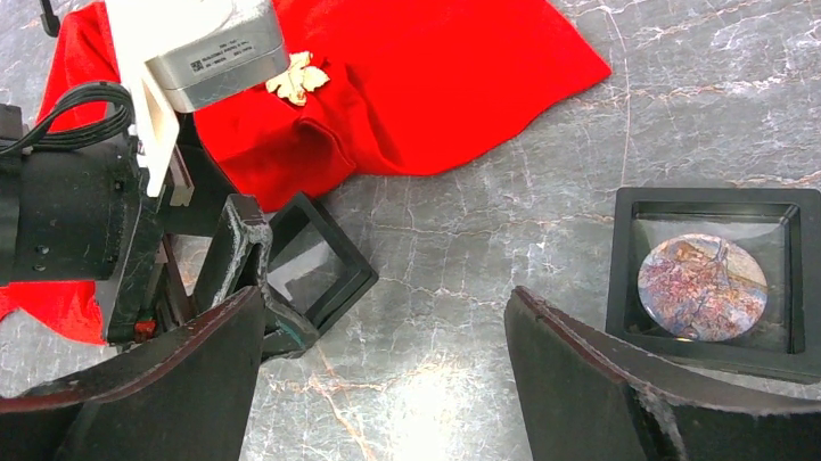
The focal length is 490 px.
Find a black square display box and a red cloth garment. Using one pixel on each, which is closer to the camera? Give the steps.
Black square display box: at (762, 216), depth ≈ 20.1 cm
Red cloth garment: at (450, 54), depth ≈ 28.2 cm
Depths: 20.1 < 28.2
Closer to the camera: black square display box
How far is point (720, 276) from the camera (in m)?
0.190
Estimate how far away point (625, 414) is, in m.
0.074
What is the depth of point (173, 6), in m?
0.144
